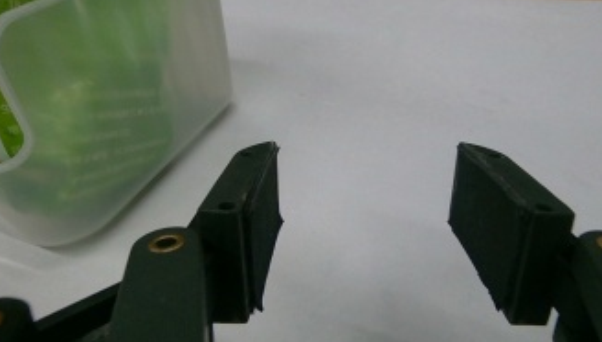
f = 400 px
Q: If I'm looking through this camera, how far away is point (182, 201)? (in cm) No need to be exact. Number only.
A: 19
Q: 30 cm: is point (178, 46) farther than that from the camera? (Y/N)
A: N
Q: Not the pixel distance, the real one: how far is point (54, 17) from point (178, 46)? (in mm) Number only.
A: 59
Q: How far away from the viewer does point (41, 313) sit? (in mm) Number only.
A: 141
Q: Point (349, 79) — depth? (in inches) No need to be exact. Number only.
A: 10
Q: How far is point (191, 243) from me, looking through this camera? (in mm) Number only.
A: 73
